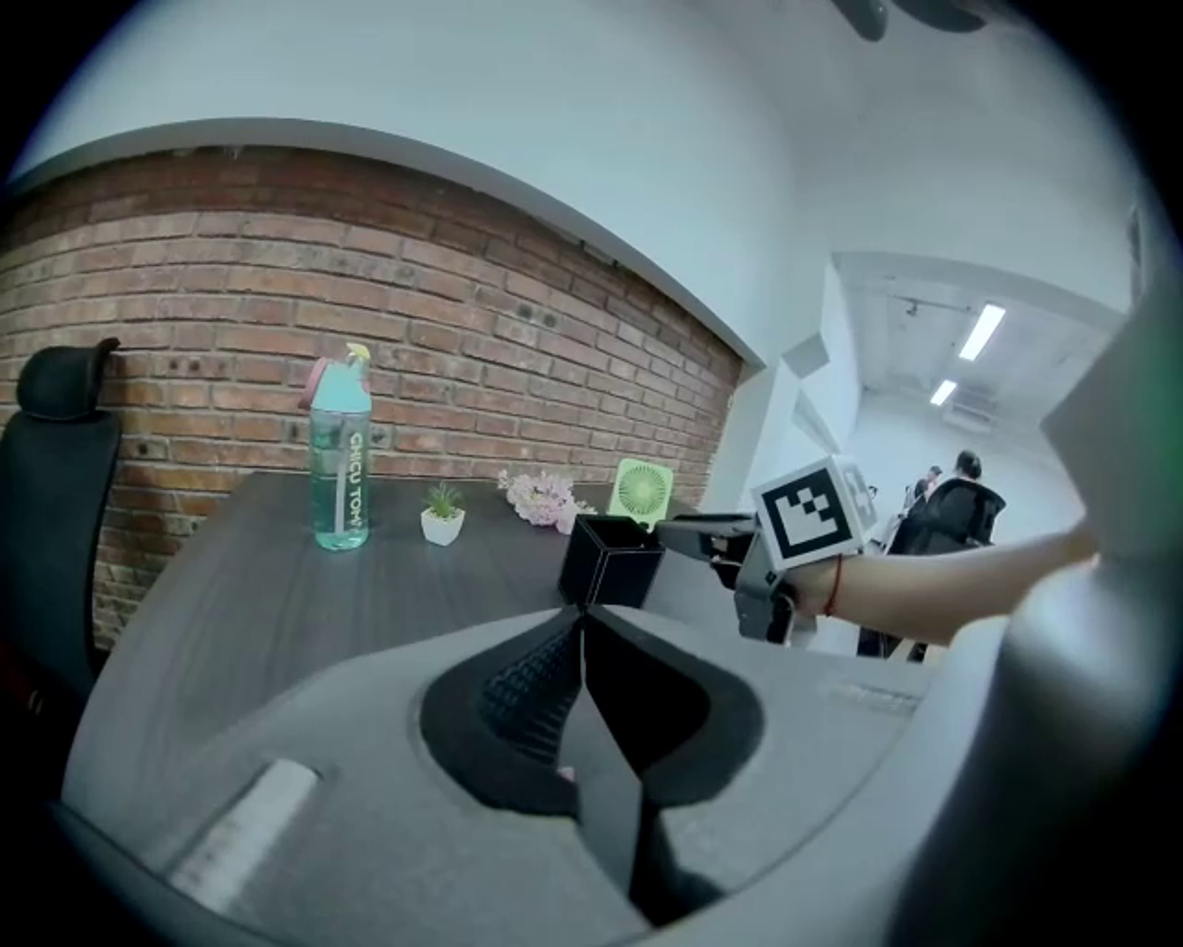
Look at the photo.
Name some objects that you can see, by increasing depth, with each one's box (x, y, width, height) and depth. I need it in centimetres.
1. teal water bottle: [301, 344, 71, 207], 26.3 cm
2. small potted plant: [421, 483, 43, 63], 40.1 cm
3. pink flower bouquet: [497, 470, 100, 65], 54.4 cm
4. green square fan: [608, 459, 65, 70], 64.2 cm

